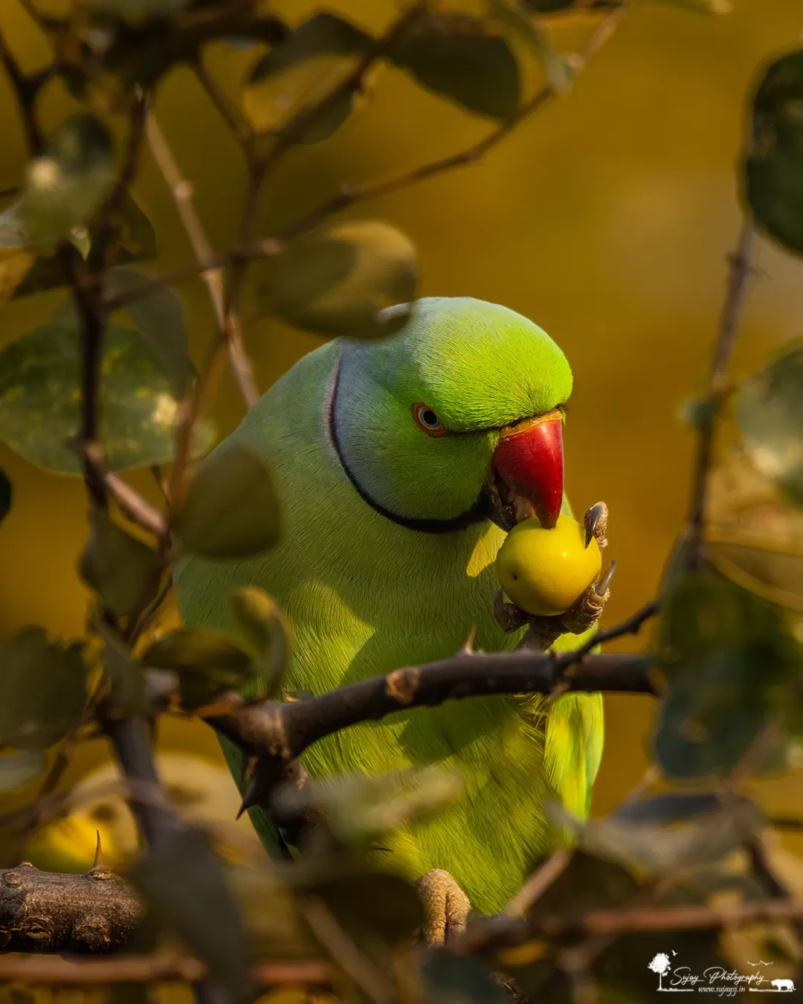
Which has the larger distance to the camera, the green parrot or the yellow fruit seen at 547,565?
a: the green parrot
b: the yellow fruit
a
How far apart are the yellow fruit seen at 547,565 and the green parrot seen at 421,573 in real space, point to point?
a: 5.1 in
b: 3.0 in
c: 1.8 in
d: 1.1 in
b
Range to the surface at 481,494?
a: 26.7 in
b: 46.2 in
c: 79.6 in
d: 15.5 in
d
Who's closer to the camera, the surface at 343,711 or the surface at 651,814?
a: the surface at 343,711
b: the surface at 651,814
b
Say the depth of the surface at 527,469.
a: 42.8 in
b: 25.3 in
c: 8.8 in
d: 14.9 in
d
